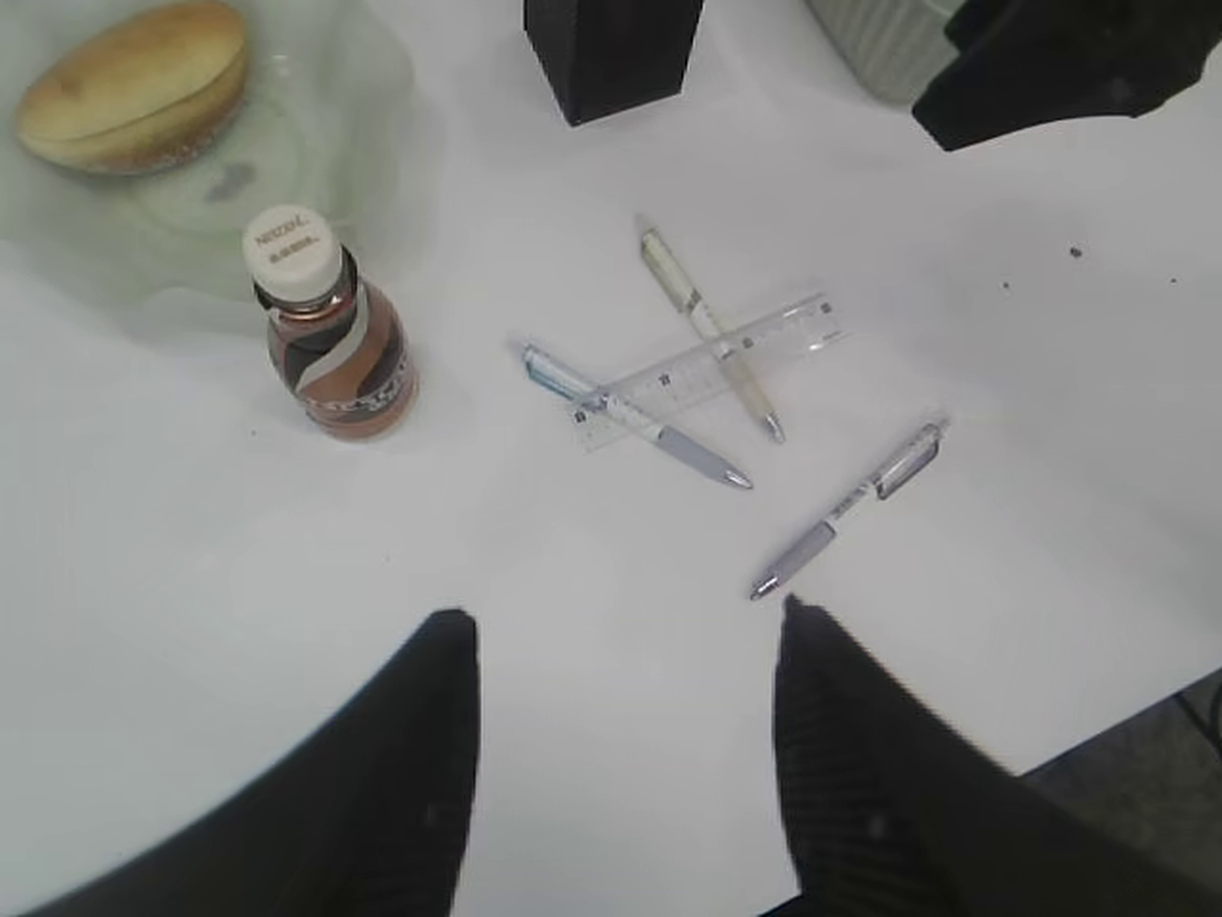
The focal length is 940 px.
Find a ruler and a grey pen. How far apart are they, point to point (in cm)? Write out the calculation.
Ruler: at (799, 329), depth ≈ 51.9 cm
Grey pen: at (562, 381), depth ≈ 49.6 cm
Offset in the image plane ≈ 13.3 cm
Depth offset = 51.9 - 49.6 = 2.3 cm
Straight-line distance = √(offset in the image plane² + depth offset²) = √(13.3² + 2.3²) = 13.5 cm
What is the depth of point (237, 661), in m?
0.445
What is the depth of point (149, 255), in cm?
49.2
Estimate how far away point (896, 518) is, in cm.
49.5
